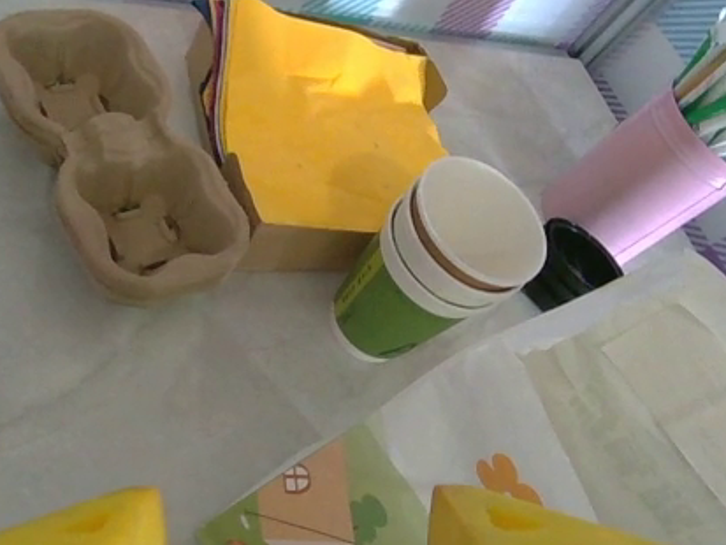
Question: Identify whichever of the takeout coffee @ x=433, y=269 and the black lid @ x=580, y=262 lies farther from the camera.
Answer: The black lid

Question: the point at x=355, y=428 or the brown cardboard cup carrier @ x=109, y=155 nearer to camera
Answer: The point at x=355, y=428

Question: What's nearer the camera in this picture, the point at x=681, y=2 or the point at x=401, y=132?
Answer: The point at x=401, y=132

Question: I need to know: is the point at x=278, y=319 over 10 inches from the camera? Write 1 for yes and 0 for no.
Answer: 1

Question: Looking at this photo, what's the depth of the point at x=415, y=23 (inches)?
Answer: Roughly 30.3 inches

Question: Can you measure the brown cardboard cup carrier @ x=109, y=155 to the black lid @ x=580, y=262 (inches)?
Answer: Roughly 16.2 inches

